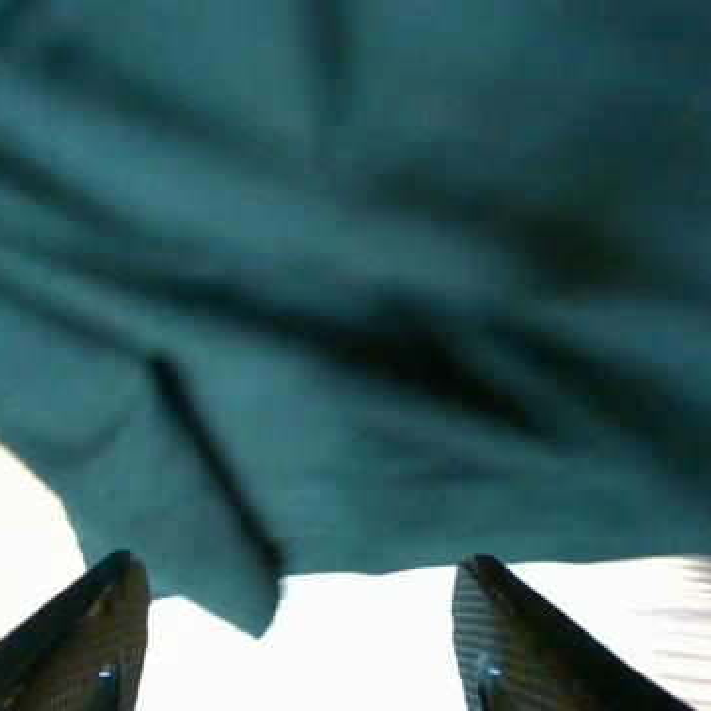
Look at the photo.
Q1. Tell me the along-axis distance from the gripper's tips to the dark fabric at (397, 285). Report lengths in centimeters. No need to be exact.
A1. The along-axis distance from the fingertips to the dark fabric at (397, 285) works out to 8 cm.

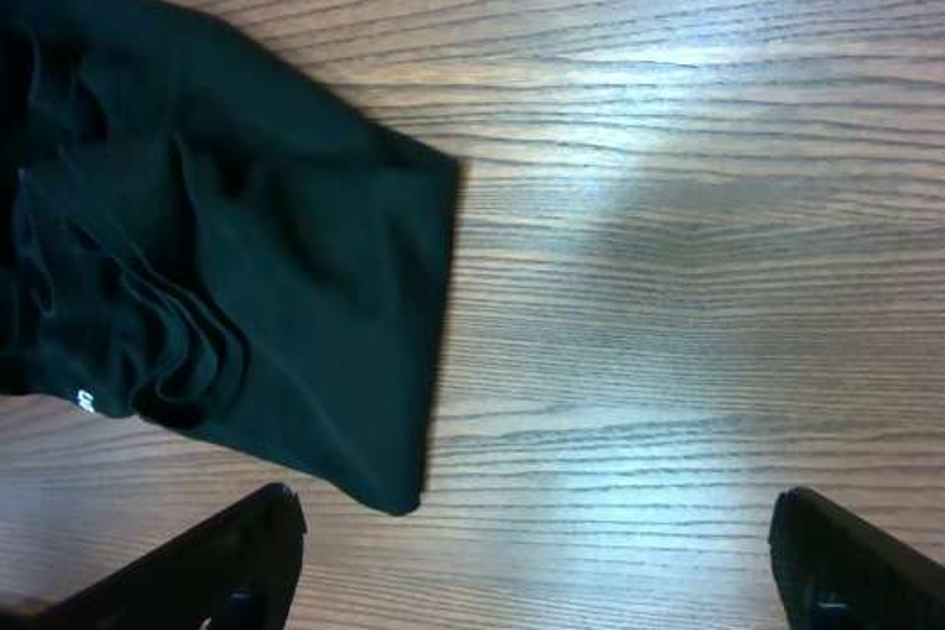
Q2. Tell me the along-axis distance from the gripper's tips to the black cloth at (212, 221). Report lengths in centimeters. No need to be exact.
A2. The along-axis distance from the fingertips to the black cloth at (212, 221) works out to 21 cm.

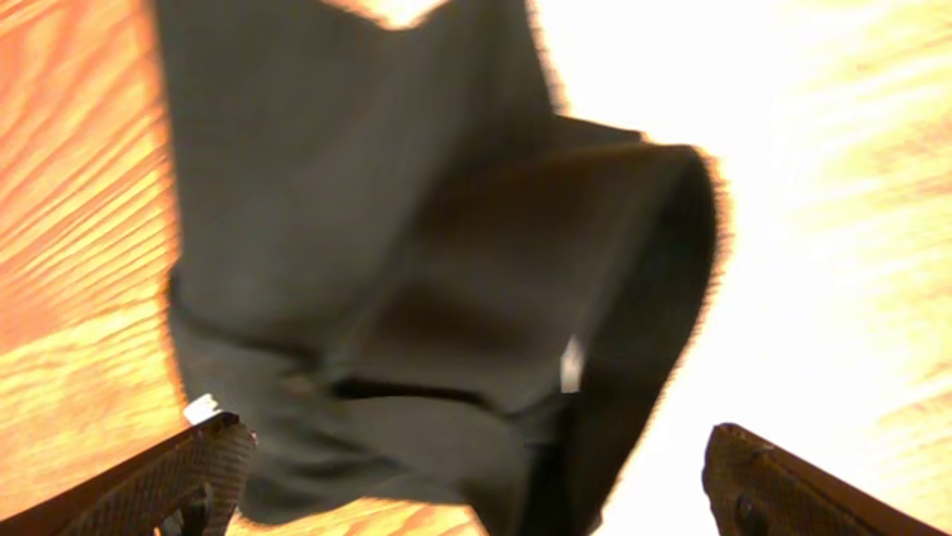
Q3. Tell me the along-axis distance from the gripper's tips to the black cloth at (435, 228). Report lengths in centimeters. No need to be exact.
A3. The along-axis distance from the fingertips to the black cloth at (435, 228) works out to 12 cm.

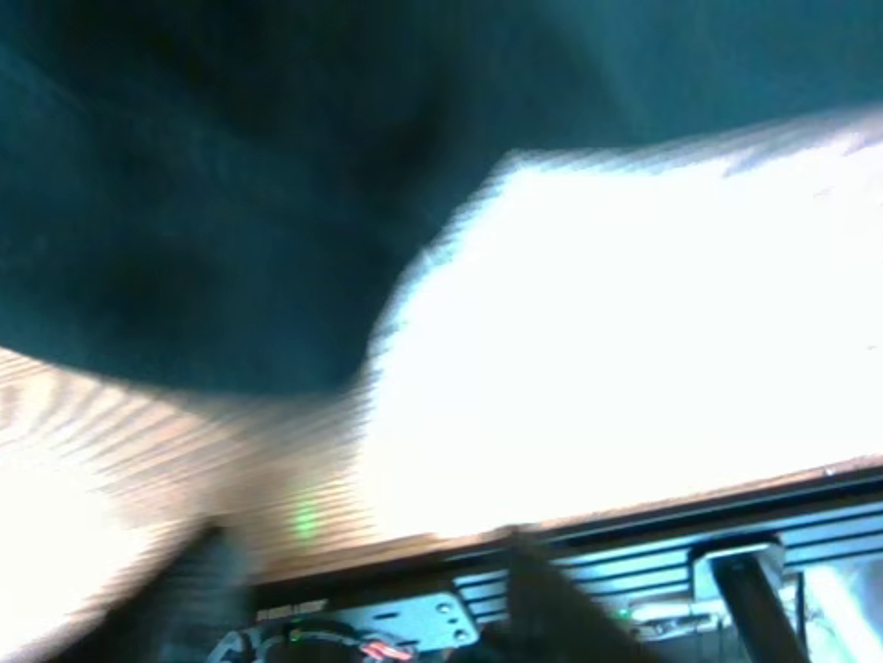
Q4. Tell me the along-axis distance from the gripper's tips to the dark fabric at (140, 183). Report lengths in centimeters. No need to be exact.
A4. The along-axis distance from the fingertips to the dark fabric at (140, 183) works out to 13 cm.

